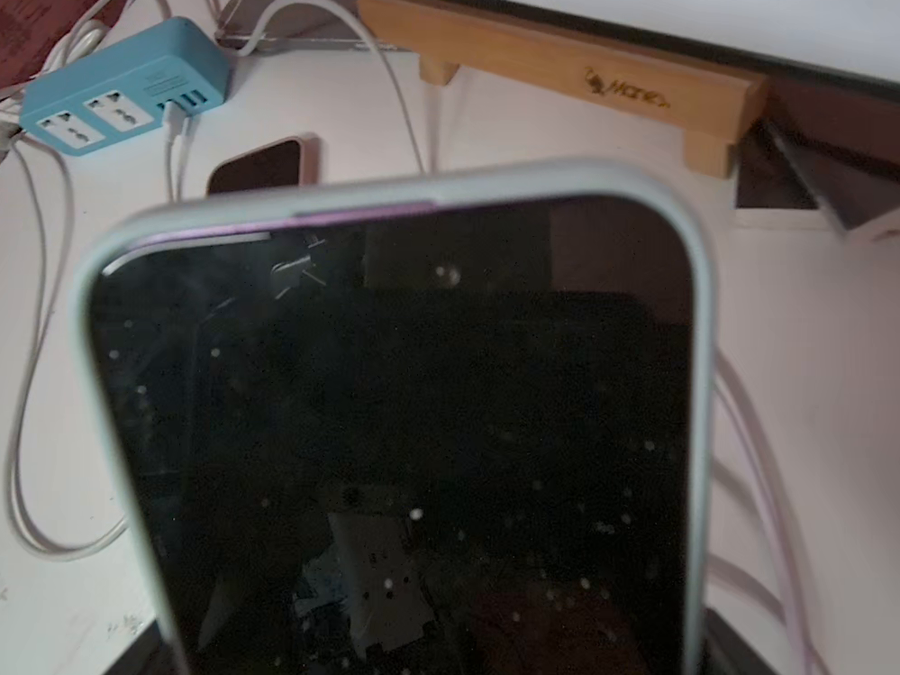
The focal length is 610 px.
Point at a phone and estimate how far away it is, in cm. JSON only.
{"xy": [399, 472], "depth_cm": 8.0}
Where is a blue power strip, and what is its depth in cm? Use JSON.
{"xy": [127, 87], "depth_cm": 41.4}
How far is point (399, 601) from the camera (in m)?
0.09
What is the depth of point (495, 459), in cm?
7.9
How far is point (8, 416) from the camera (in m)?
0.40
